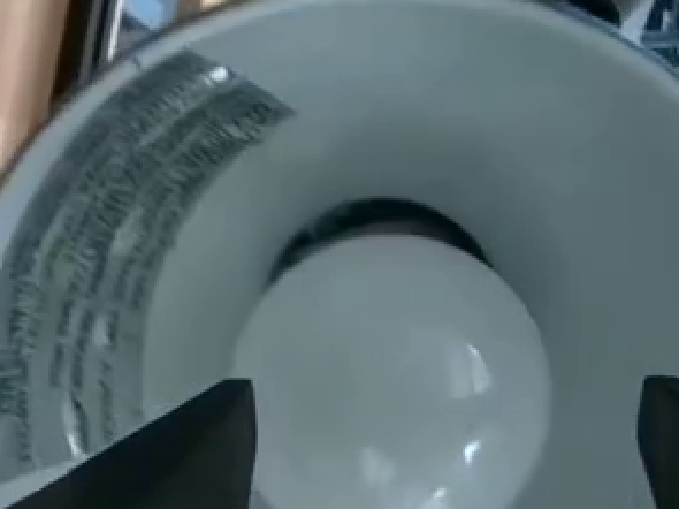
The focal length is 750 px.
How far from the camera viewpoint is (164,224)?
0.473 feet

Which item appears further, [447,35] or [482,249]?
[482,249]

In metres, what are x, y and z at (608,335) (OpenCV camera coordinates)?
(0.055, 0.017, 0.150)

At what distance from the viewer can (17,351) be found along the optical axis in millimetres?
123

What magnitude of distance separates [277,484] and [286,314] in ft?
0.121

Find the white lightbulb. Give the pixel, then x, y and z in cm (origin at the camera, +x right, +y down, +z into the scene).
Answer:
[406,406], at (1.5, 3.3, 15.9)

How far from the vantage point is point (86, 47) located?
46.9 centimetres

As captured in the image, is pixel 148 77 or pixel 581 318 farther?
pixel 581 318

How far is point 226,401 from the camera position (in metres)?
0.096

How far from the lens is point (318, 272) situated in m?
0.161

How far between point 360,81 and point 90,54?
1.282 ft

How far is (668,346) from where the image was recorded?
0.139 meters

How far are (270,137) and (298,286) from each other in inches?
1.47

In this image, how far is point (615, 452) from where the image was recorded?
0.152m

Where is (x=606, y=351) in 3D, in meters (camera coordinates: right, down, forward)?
(0.056, 0.020, 0.151)

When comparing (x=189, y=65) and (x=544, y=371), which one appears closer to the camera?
(x=189, y=65)

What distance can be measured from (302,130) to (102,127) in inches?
1.50

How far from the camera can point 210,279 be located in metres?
0.158
